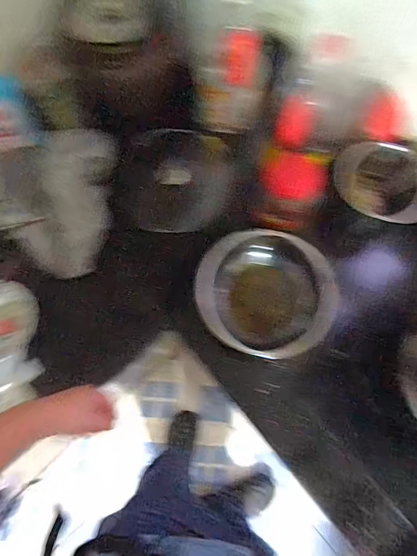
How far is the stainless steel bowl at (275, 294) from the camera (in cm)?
63.8
